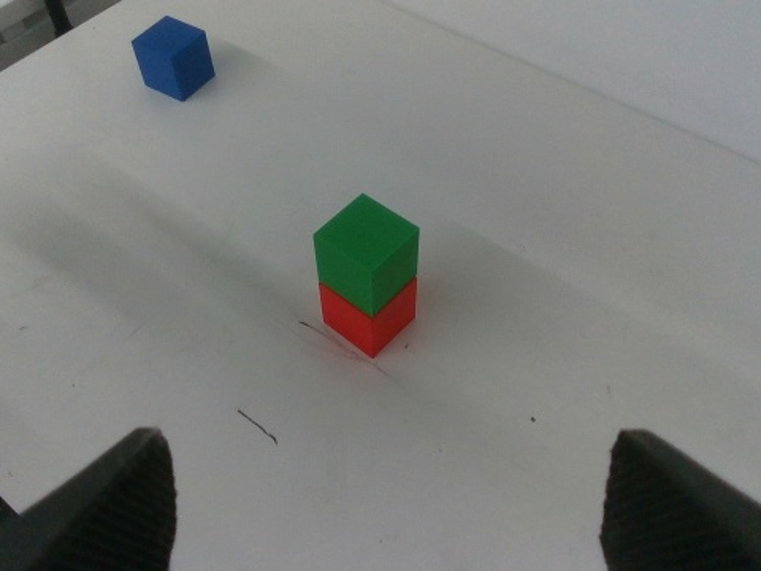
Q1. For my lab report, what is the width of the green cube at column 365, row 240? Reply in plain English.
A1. Probably around 6.8 centimeters.

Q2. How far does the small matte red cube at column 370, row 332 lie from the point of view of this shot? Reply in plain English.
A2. About 49.9 centimeters from the camera.

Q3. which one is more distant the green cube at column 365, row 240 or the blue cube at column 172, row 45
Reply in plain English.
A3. The blue cube is further.

